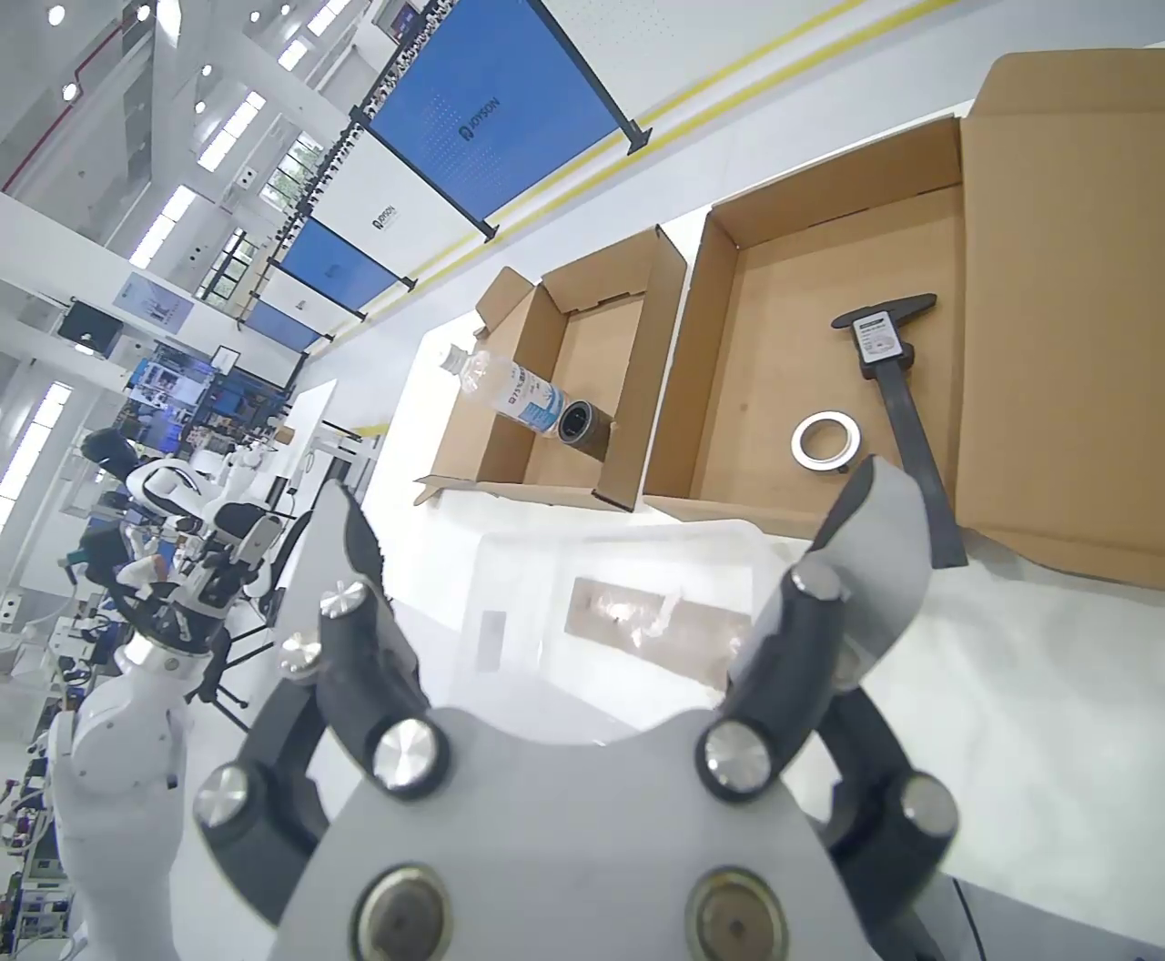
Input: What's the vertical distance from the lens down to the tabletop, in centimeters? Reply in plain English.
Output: It's 36.1 centimeters up.
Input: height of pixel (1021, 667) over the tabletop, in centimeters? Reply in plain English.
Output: Its height is 0.0 centimeters.
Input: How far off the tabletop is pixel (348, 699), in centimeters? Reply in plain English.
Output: It's 32.8 centimeters up.
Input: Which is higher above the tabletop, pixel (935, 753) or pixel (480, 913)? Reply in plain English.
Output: Pixel (480, 913) is higher.
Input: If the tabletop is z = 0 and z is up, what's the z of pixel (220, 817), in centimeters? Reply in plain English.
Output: Its height is 34.0 centimeters.
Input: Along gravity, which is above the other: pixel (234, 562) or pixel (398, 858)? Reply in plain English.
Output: It's pixel (398, 858).
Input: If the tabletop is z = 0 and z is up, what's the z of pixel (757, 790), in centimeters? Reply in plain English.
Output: It's 29.8 centimeters up.
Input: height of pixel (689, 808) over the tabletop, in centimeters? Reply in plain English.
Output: It's 30.3 centimeters up.
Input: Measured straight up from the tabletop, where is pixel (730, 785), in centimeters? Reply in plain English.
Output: Its height is 30.1 centimeters.
